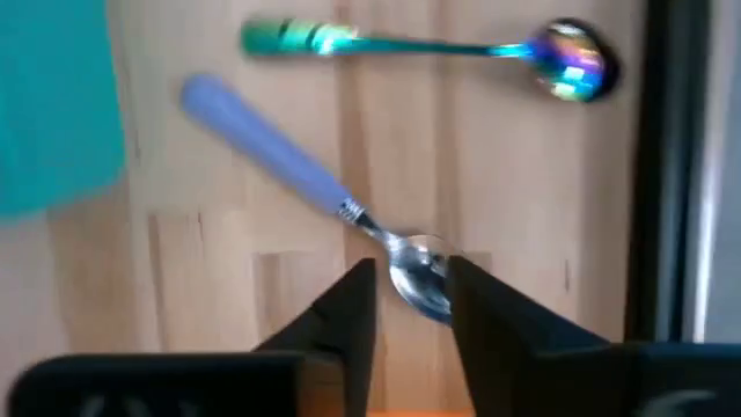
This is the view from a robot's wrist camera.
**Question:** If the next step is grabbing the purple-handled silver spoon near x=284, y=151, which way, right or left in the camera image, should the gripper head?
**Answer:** left

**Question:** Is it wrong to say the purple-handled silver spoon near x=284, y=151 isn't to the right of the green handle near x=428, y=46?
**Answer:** no

